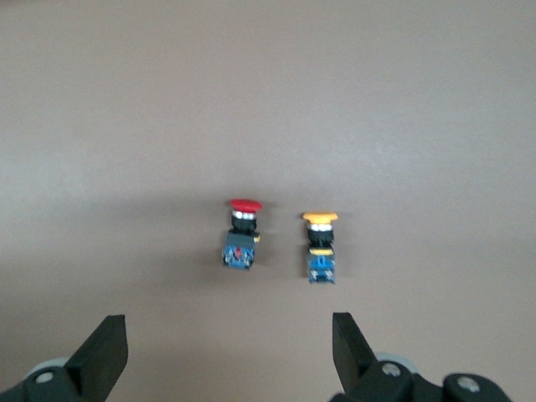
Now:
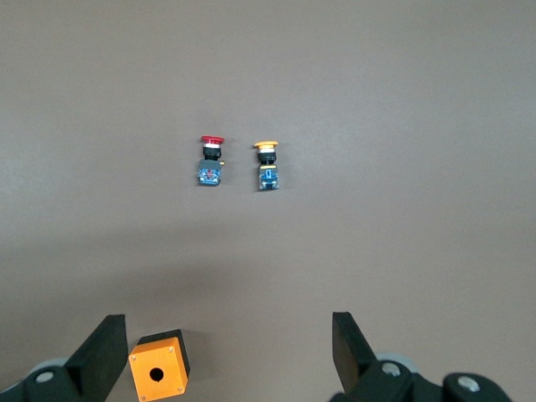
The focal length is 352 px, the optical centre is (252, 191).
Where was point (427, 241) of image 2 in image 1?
out of view
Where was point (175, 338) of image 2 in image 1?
out of view
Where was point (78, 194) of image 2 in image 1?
[71, 261]
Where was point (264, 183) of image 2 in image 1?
[314, 273]
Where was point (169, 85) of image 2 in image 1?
[191, 126]
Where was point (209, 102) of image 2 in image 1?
[243, 150]
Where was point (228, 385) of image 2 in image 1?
out of view
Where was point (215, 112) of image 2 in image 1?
[251, 164]
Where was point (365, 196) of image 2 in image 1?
[462, 297]
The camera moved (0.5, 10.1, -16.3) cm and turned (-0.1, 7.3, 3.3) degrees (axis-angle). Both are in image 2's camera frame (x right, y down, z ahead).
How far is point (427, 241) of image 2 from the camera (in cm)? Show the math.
In image 1: out of view, so can't triangulate
Estimated depth: about 59.9 cm
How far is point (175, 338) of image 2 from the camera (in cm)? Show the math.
In image 1: out of view, so can't triangulate
Estimated depth: about 56.5 cm
